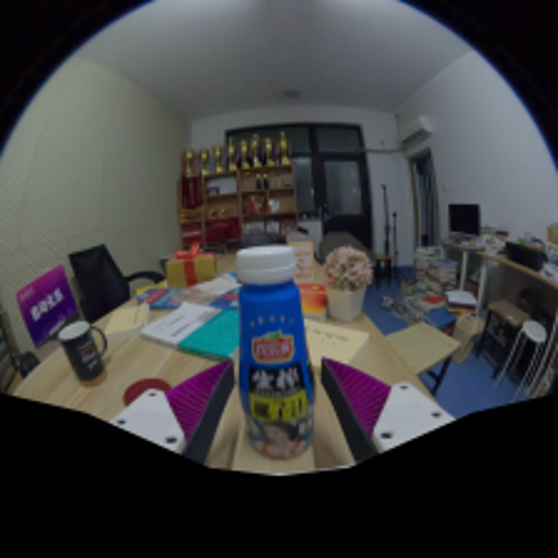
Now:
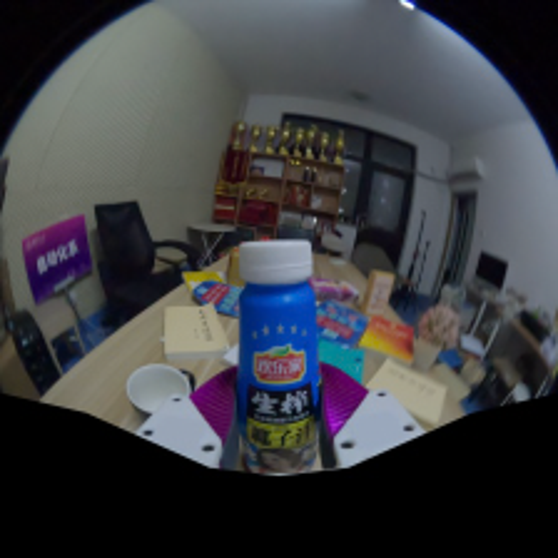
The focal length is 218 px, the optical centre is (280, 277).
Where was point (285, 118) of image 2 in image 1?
[228, 135]
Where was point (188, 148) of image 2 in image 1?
[142, 187]
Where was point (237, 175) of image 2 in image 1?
[196, 201]
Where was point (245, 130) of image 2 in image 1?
[193, 157]
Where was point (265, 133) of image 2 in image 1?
[212, 154]
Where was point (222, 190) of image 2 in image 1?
[185, 218]
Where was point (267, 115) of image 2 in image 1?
[212, 137]
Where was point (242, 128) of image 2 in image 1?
[191, 155]
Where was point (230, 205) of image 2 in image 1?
[196, 230]
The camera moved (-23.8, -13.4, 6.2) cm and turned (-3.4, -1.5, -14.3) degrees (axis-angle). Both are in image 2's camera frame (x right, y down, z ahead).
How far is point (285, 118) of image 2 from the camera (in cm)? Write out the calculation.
In image 1: (228, 135)
Lens distortion: too large to triangulate
Estimated depth ≈ 279.5 cm
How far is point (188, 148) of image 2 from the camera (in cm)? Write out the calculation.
In image 1: (142, 187)
Lens distortion: too large to triangulate
Estimated depth ≈ 186.3 cm
